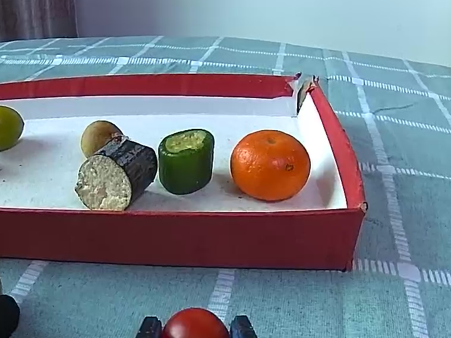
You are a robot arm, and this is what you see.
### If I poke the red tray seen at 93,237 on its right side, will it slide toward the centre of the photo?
no

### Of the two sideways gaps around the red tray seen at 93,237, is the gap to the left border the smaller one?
yes

